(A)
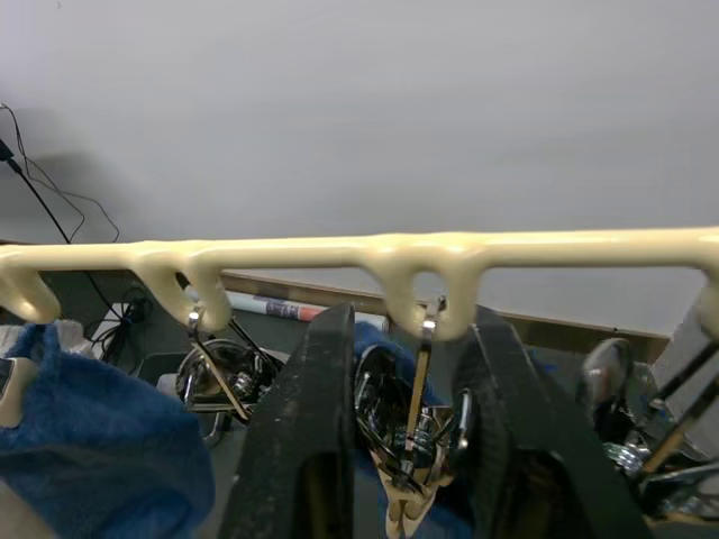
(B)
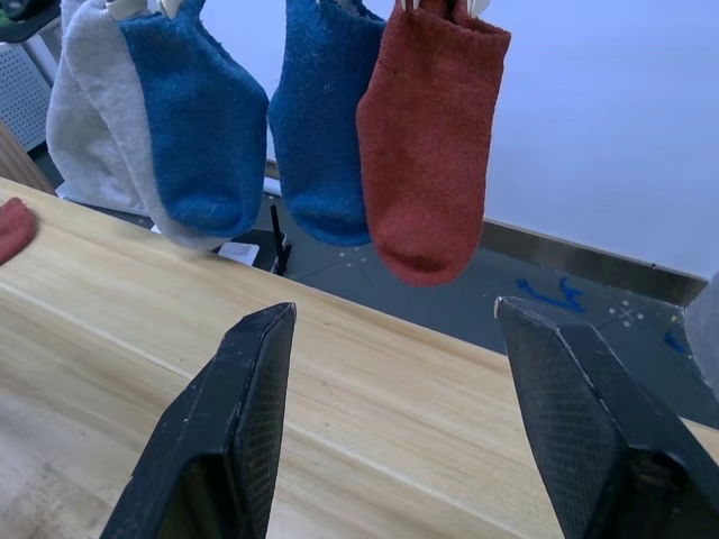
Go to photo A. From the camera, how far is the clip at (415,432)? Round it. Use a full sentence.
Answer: The clip at (415,432) has a depth from the camera of 10 cm.
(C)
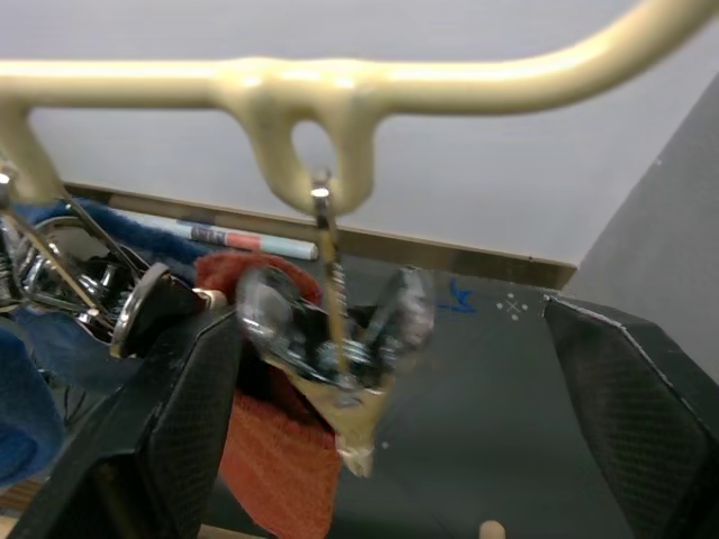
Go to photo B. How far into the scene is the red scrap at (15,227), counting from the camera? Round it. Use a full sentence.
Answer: The red scrap at (15,227) appears at a camera distance of 42 cm.
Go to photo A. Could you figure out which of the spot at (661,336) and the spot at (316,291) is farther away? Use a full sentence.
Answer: Of the spot at (661,336) and the spot at (316,291), the one farther from the camera is the spot at (316,291).
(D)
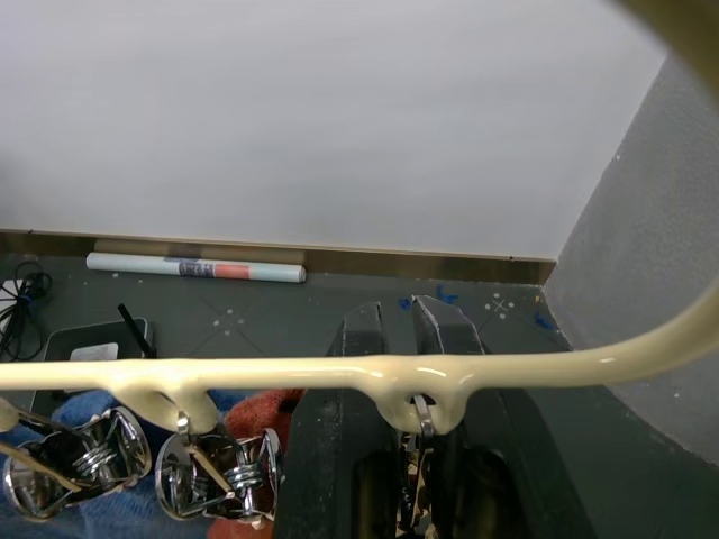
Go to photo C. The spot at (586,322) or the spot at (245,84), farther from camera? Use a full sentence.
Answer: Out of the spot at (586,322) and the spot at (245,84), the one further from the camera is the spot at (586,322).
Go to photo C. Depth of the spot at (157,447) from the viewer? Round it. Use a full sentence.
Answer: The camera is separated from the spot at (157,447) by 6 cm.
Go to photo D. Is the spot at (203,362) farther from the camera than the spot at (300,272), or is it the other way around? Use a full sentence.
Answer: Comparing the spot at (203,362) with the spot at (300,272), the object at greater depth is the spot at (300,272).
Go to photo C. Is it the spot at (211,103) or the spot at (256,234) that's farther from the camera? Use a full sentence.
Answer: Of the spot at (211,103) and the spot at (256,234), the more distant from the viewpoint is the spot at (256,234).
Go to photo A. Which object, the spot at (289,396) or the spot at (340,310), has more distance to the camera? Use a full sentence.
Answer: Of the spot at (289,396) and the spot at (340,310), the one sitting further away is the spot at (340,310).
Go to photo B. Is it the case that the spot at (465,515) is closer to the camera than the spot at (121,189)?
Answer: yes
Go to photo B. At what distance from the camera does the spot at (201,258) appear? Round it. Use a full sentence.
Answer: Along the camera's viewing axis, the spot at (201,258) is 39 cm out.
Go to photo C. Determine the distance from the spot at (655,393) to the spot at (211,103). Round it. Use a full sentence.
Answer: The spot at (655,393) and the spot at (211,103) sit about 8 cm from each other.
